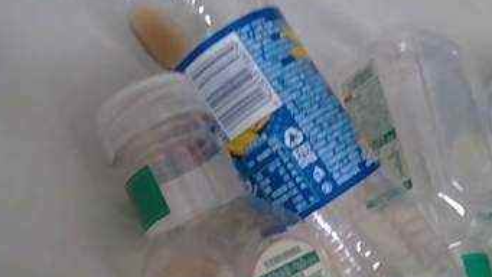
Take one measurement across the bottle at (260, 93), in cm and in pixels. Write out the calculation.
Actual size ≈ 4.3 cm
Endpoints: (216, 123), (310, 60)
Apparent size = √((310 − 216)² + (123 − 60)²) = 113 px
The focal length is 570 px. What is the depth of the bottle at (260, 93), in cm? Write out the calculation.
Distance = focal length × actual size ÷ apparent size = 570 × 4.3 ÷ 113 = 21.7 cm
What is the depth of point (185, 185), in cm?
19.0
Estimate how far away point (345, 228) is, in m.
0.210
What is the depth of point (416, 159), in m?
0.256
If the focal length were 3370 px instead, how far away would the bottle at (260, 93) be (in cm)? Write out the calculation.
Distance = focal length × actual size ÷ apparent size = 3370 × 4.3 ÷ 113 = 128.2 cm
